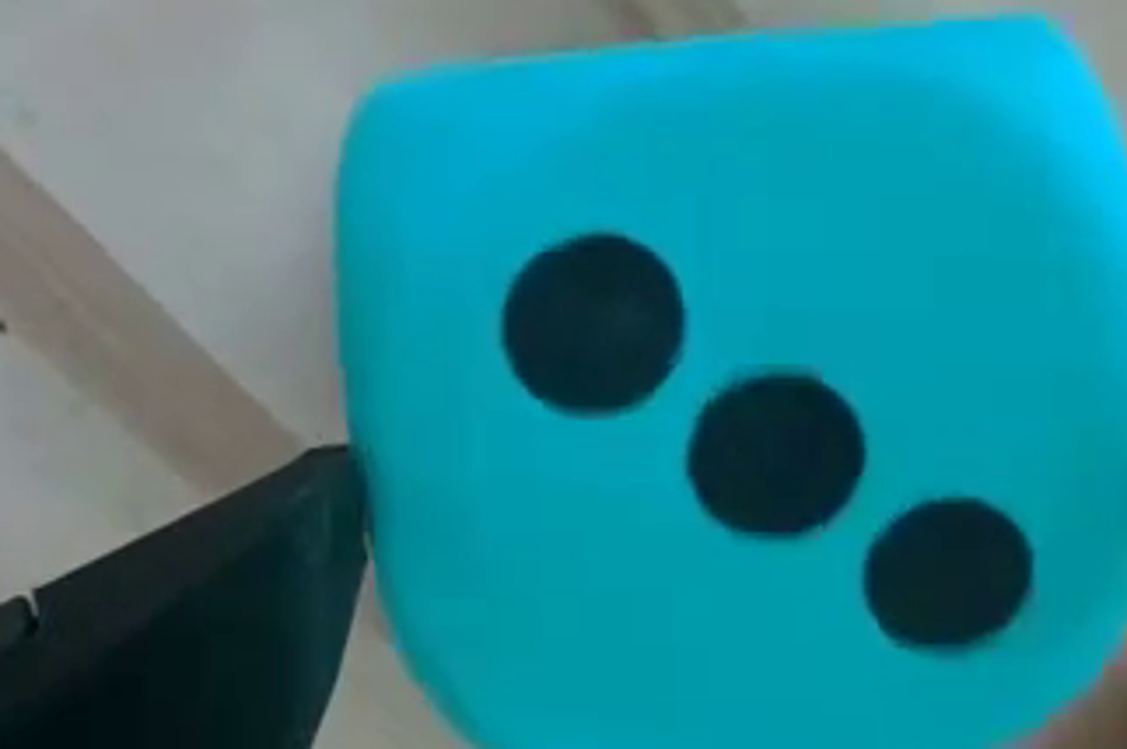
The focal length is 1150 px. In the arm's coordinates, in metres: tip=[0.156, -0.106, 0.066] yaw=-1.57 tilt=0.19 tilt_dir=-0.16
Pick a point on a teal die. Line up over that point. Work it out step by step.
Teal die: pixel (754, 379)
Spot straight below the gripper: (806, 497)
Offset right in the image ~ -0.005 m
Offset up in the image ~ 0.012 m
Image right, in the arm's axes = (cos(yaw), sin(yaw)) = (cos(-1.57), sin(-1.57)) = (0.001, -1.000)
Image up, in the arm's axes = (-sin(yaw), cos(yaw)) = (1.000, 0.001)
Move = offset right * image right + offset up * image up = -0.005 * (0.001, -1.000) + 0.012 * (1.000, 0.001) = (0.012, 0.005) m
Target = tip + move = (0.156, -0.106) + (0.012, 0.005) = (0.168, -0.101) m
Length of the move = sqrt(0.012**2 + 0.005**2) = 0.013 m
Lined up before moving (within 0.02 m)? 0.013 < 0.02, so yes
